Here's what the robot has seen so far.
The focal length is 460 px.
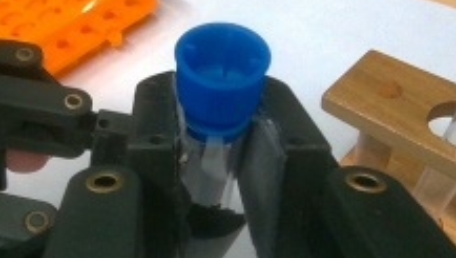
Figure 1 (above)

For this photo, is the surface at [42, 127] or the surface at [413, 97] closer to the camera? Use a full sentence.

Between the surface at [42, 127] and the surface at [413, 97], the one that comes first in depth is the surface at [42, 127].

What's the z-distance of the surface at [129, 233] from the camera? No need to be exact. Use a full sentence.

From the lens, the surface at [129, 233] is about 56 mm away.

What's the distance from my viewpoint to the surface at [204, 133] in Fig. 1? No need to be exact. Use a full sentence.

The estimated depth of the surface at [204, 133] in Fig. 1 from the camera is 86 mm.

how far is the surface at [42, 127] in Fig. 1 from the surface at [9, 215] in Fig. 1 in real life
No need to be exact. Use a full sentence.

The 3D distance between the surface at [9, 215] in Fig. 1 and the surface at [42, 127] in Fig. 1 comes to 37 mm.

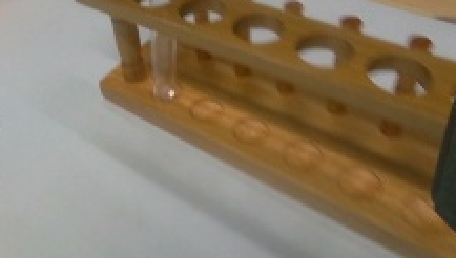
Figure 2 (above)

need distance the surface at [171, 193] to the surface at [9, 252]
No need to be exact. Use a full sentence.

The distance of the surface at [171, 193] from the surface at [9, 252] is about 88 mm.

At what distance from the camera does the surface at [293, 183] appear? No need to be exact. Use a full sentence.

In this image, the depth of the surface at [293, 183] is roughly 237 mm.

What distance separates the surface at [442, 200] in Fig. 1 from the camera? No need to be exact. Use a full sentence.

The range from the camera to the surface at [442, 200] in Fig. 1 is 201 mm.

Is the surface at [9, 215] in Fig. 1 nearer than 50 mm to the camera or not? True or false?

false

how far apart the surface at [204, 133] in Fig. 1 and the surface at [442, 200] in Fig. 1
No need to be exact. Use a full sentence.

The 3D distance between the surface at [204, 133] in Fig. 1 and the surface at [442, 200] in Fig. 1 comes to 148 mm.

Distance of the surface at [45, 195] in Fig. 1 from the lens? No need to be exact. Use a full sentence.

Relative to the camera, the surface at [45, 195] in Fig. 1 sits at a depth of 268 mm.

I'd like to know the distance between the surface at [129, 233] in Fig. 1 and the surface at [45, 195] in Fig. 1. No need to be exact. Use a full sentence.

A string stretched from the surface at [129, 233] in Fig. 1 to the surface at [45, 195] in Fig. 1 would measure 235 mm.

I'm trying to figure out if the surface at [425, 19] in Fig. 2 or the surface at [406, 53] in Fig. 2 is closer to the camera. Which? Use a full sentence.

Of the two, the surface at [425, 19] in Fig. 2 and the surface at [406, 53] in Fig. 2, the one nearest the camera is the surface at [406, 53] in Fig. 2.

